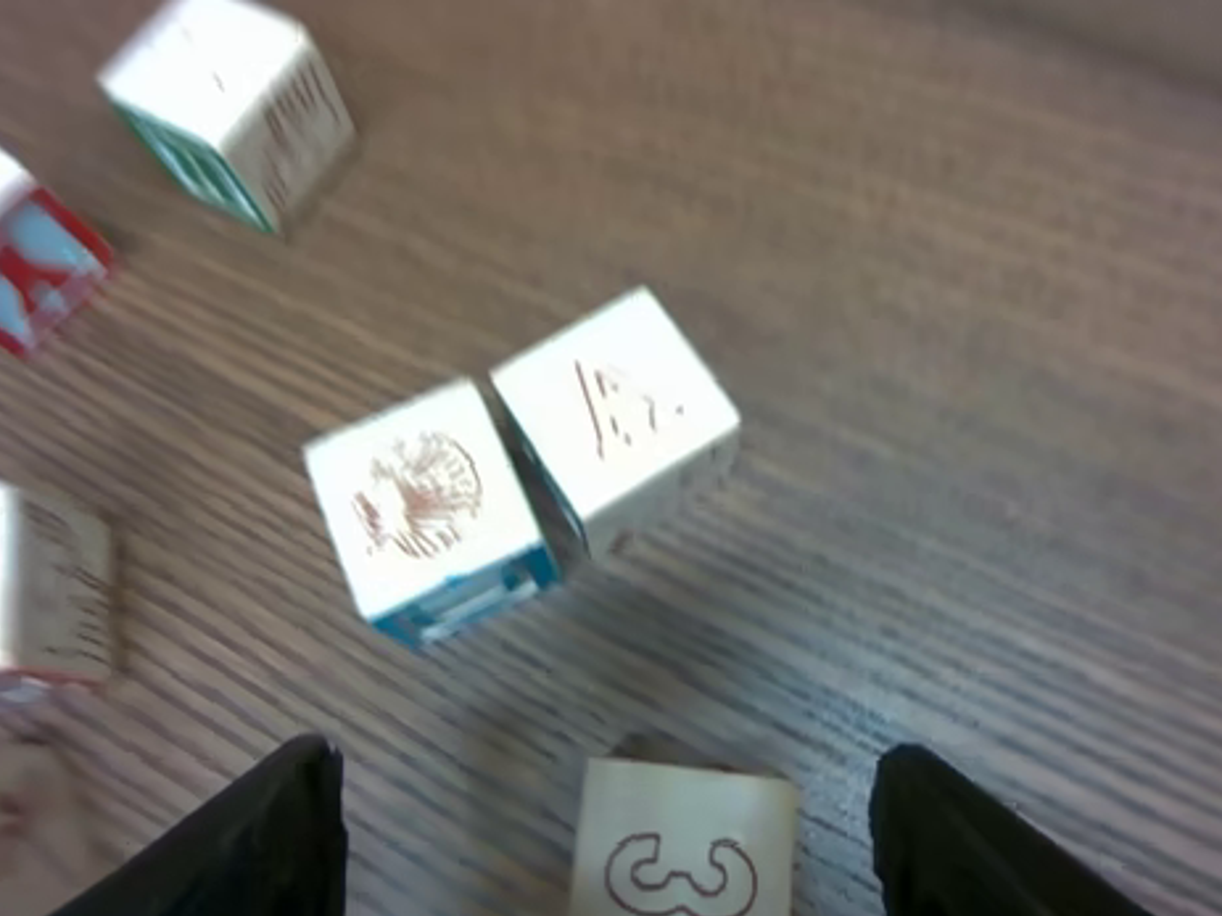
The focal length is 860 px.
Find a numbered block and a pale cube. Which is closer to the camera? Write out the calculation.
Numbered block: at (621, 410), depth ~ 13.8 cm
Pale cube: at (684, 830), depth ~ 11.7 cm
Compare the depths: 11.7 < 13.8
Answer: pale cube
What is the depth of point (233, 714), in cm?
15.3
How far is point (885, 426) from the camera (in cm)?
16.9
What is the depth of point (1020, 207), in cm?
18.5
